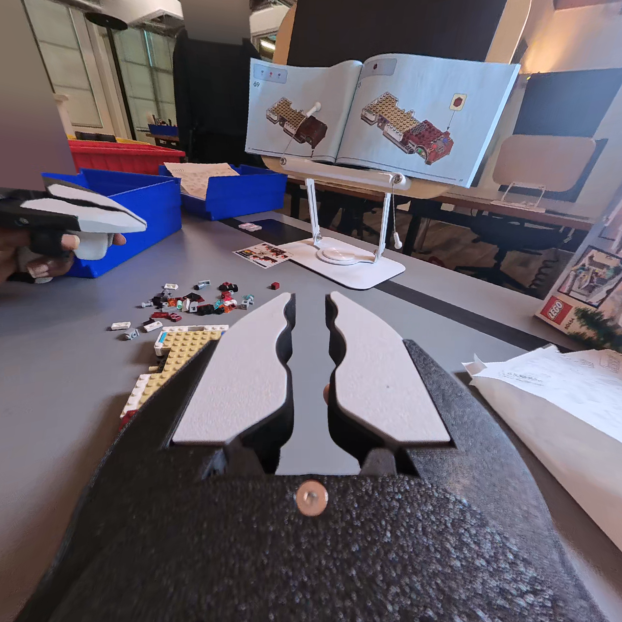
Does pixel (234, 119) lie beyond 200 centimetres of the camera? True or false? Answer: false
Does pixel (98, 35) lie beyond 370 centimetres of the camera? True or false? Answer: true
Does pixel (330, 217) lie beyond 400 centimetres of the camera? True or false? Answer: false
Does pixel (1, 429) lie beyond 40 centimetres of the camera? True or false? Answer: false
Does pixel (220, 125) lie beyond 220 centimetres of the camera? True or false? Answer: false
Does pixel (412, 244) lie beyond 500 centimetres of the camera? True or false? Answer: false
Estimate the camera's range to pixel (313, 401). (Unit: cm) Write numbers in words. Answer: twenty-three centimetres
